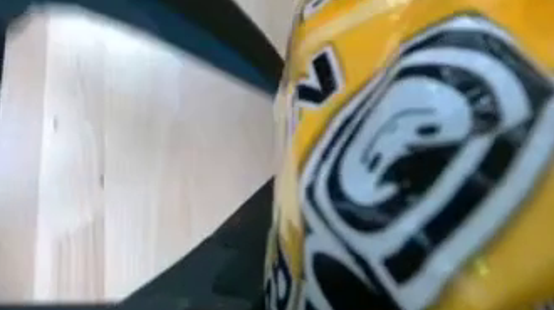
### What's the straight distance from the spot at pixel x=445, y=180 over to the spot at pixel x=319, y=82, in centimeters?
2.5 centimeters

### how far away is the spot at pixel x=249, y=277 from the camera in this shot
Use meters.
0.064 meters

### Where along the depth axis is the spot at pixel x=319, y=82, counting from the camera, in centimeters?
7.3 centimeters

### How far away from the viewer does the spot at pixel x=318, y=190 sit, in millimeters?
63 millimeters

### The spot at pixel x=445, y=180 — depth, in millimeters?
53 millimeters

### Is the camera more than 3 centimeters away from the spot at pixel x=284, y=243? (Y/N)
Y

